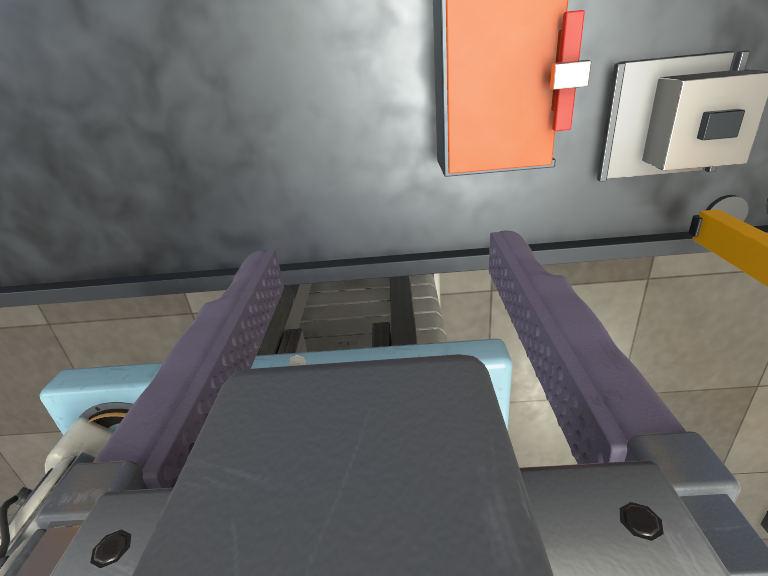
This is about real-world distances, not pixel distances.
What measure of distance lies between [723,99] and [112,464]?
64.0 centimetres

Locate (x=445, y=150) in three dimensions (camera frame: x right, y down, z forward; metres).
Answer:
(0.071, -0.158, 0.498)

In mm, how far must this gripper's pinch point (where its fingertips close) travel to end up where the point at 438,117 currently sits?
413

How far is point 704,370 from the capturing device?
1889 mm

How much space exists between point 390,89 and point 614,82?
267 millimetres

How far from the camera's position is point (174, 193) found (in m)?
0.605

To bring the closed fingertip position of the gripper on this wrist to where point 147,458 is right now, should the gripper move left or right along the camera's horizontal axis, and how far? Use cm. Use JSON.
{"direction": "left", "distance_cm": 4.5}

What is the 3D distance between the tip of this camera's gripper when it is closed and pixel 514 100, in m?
0.384

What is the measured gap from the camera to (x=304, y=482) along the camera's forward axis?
0.121ft

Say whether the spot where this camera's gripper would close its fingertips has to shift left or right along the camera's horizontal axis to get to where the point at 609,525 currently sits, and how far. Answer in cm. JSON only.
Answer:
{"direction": "right", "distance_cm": 2.8}

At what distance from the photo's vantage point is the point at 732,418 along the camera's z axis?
203.1cm

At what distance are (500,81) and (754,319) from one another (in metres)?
1.927

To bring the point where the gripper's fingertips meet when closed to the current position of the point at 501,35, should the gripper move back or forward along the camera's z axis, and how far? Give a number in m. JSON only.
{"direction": "forward", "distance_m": 0.271}

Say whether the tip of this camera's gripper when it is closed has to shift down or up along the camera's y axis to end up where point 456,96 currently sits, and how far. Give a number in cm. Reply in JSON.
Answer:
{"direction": "up", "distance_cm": 19.6}

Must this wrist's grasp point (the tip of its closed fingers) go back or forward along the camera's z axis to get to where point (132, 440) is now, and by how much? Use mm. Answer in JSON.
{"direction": "back", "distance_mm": 83}

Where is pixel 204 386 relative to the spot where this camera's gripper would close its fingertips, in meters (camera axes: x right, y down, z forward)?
(-0.041, 0.033, -0.068)

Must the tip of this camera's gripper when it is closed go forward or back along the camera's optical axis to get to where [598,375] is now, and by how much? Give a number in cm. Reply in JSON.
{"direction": "back", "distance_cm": 7.9}

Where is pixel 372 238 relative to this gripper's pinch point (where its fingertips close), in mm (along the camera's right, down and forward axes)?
(-17, -62, 470)

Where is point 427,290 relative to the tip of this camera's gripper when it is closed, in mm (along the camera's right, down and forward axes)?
(131, 18, 1133)

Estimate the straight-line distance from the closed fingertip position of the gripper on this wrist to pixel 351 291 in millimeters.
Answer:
1173
